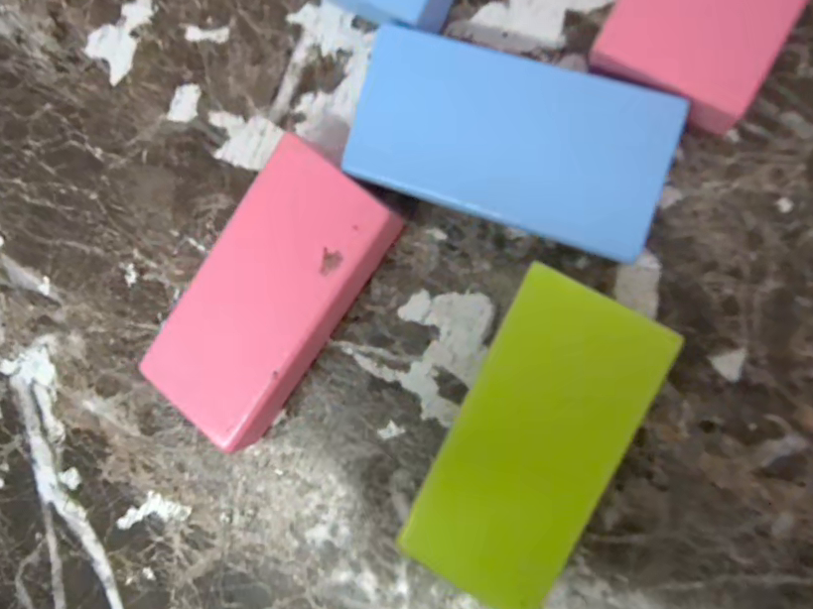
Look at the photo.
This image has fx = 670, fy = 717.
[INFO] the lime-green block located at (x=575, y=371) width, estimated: 0.030 meters
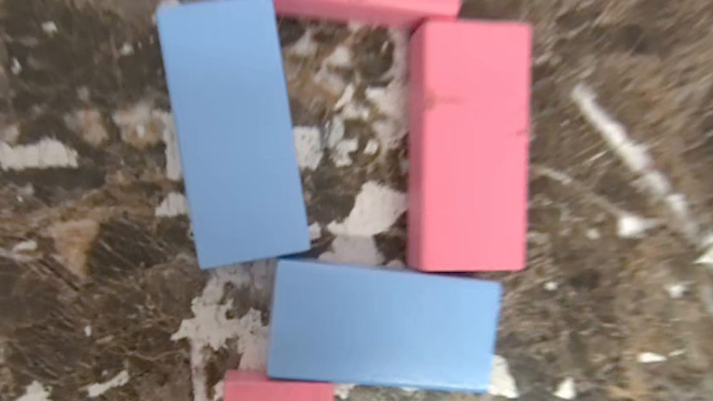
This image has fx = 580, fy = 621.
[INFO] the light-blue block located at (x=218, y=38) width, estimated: 0.028 meters
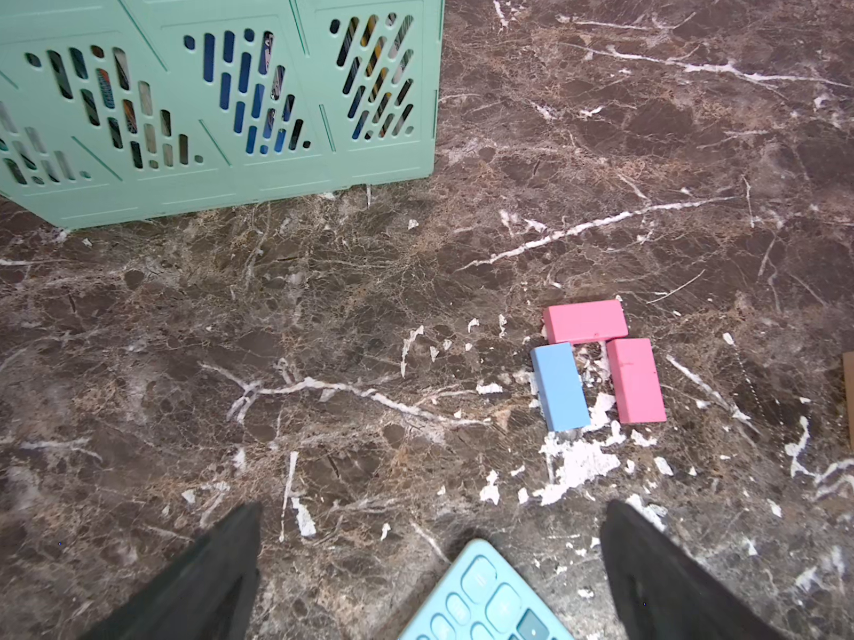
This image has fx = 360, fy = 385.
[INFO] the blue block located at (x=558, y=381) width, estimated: 0.033 meters
